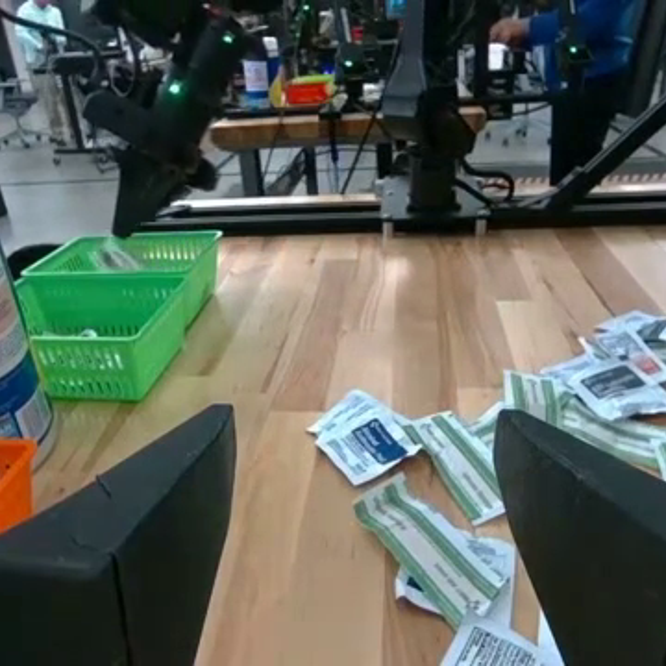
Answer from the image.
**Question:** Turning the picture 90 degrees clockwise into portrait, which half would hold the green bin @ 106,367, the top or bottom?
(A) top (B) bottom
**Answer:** (A)

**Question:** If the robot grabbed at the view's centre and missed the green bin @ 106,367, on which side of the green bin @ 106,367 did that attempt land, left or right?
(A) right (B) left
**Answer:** (A)

